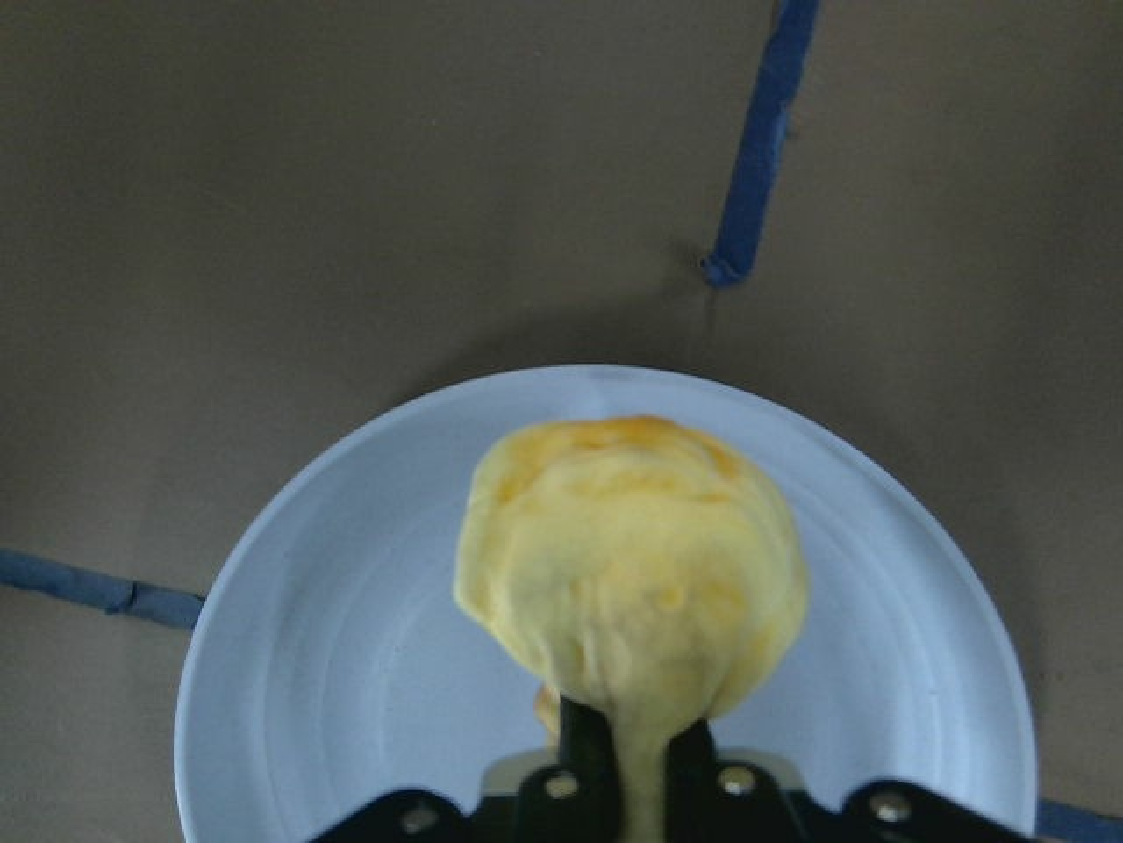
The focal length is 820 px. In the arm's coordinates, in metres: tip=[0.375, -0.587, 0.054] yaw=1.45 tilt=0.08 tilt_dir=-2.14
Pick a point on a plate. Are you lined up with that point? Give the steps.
Plate: pixel (341, 684)
Going straight down, the gripper lands at: (625, 715)
Gap right in the image ≈ -0.075 m
Gap up in the image ≈ -0.013 m (measured in the arm's xy plane; from this camera angle, the point appears above the landing spot)
Image right, in the arm's axes = (cos(yaw), sin(yaw)) = (cos(1.45), sin(1.45)) = (0.121, 0.993)
Image up, in the arm's axes = (-sin(yaw), cos(yaw)) = (-0.993, 0.121)
Move = gap right · image right + gap up · image up = -0.075 · (0.121, 0.993) + (-0.013) · (-0.993, 0.121) = (0.004, -0.076) m
New position = tip + move = (0.375, -0.587) + (0.004, -0.076) = (0.379, -0.663) m
Distance to move = √(0.004² + (-0.076)²) = 0.076 m
Lined up (within 0.02 m)? 0.076 ≥ 0.02, so no
